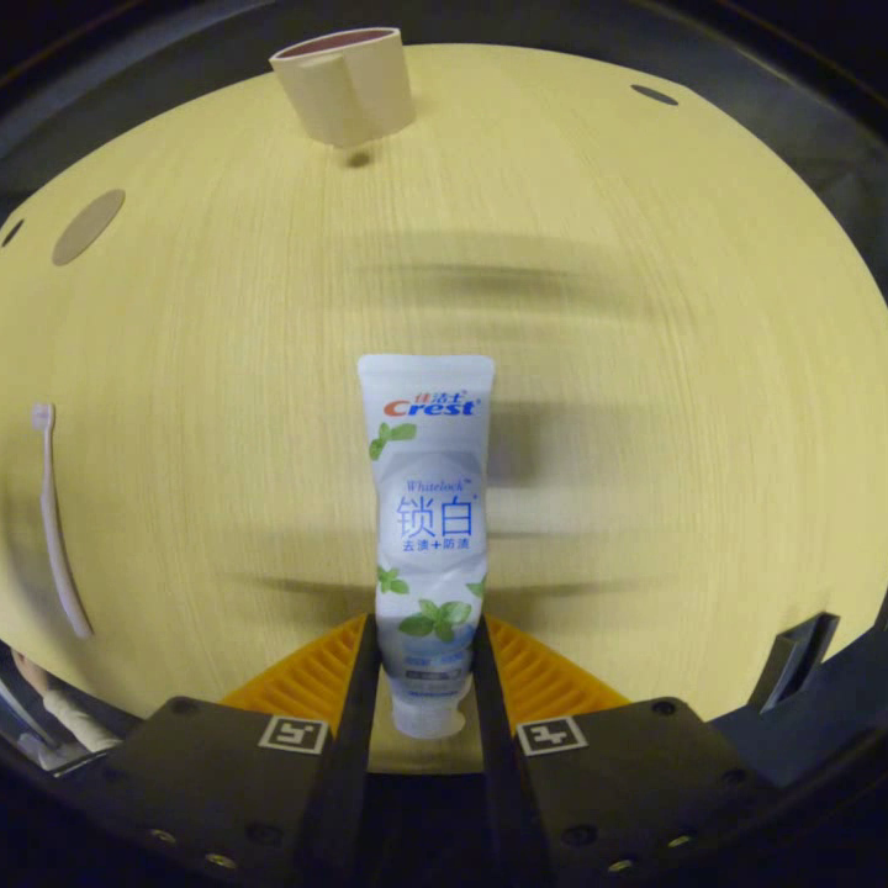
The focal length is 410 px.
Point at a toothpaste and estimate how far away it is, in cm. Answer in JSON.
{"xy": [428, 518], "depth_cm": 11.6}
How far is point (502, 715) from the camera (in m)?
0.082
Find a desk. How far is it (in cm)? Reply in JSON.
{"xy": [681, 370], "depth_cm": 13.4}
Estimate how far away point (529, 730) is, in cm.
6.9
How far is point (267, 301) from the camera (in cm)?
15.2
